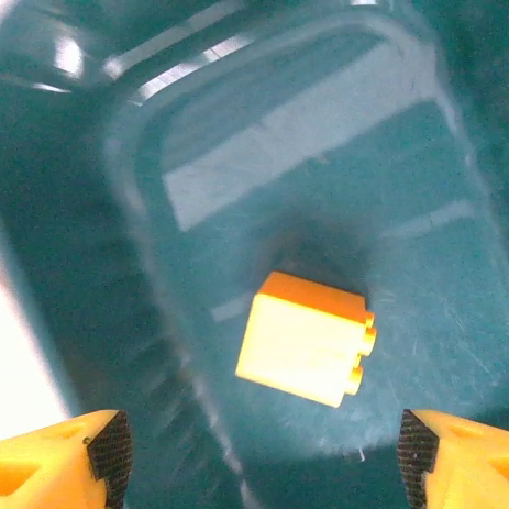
| the yellow lego brick at (310,332) left/right from fingers | 1.6 cm to the right |
| forward end effector travel left to the yellow lego brick at (310,332) | 5.5 cm |
